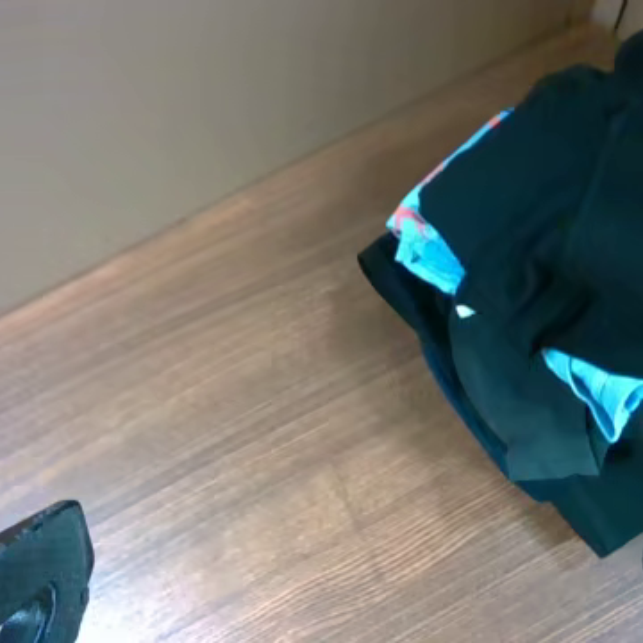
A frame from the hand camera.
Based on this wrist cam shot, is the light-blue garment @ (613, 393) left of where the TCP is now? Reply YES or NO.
NO
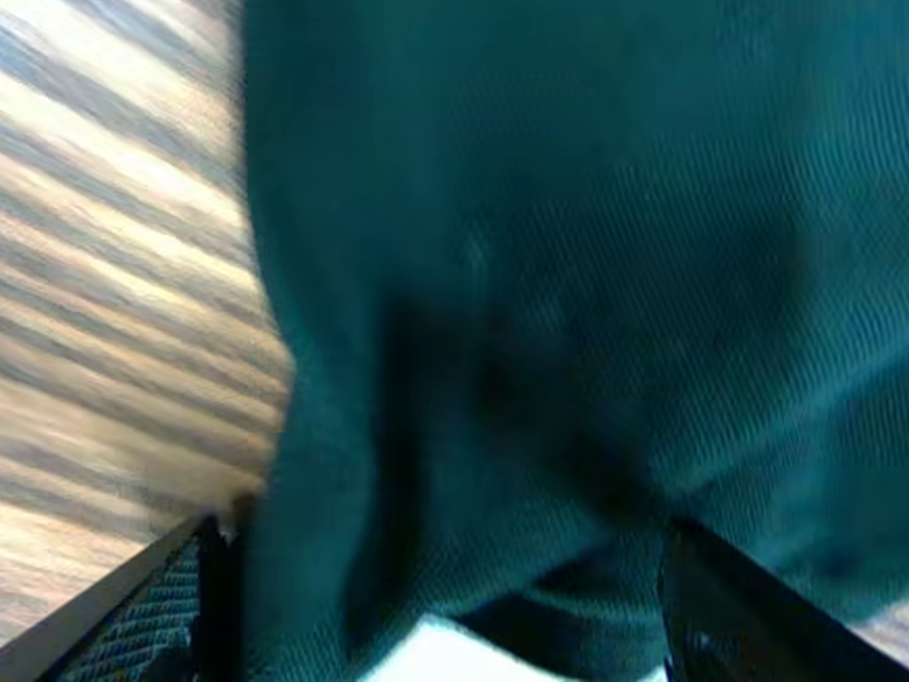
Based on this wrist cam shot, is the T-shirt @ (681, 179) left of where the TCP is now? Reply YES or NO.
NO
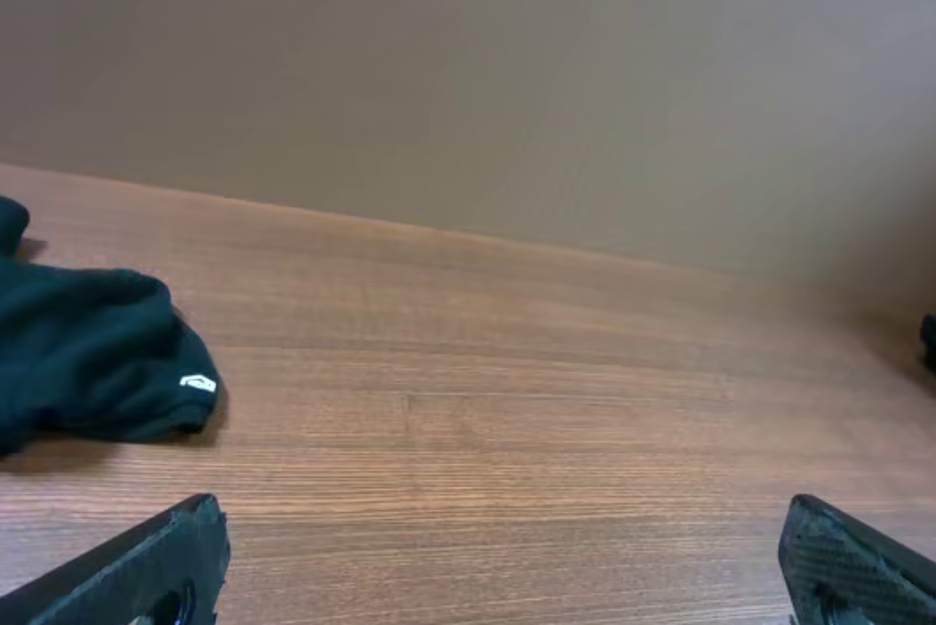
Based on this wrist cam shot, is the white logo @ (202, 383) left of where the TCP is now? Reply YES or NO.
YES
